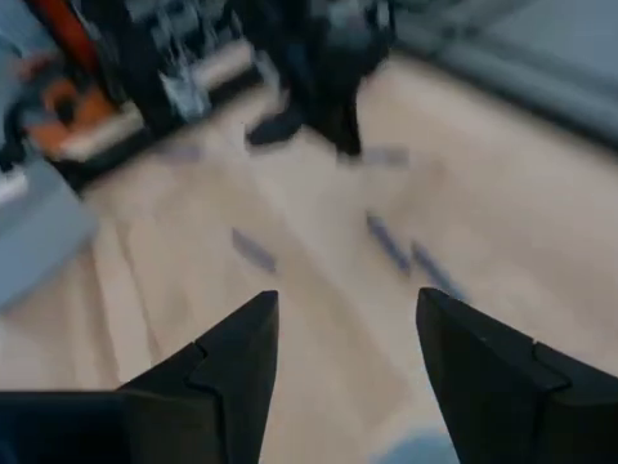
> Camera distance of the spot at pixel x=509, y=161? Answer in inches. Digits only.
17.9
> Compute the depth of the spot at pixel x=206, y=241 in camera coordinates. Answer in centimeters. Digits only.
51.0
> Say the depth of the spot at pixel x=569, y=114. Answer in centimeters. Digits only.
45.2
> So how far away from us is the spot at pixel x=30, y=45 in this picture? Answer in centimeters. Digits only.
224.7
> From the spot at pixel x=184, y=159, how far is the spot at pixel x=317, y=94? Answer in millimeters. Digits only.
333
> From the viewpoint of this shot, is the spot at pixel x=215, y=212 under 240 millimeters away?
Nope.
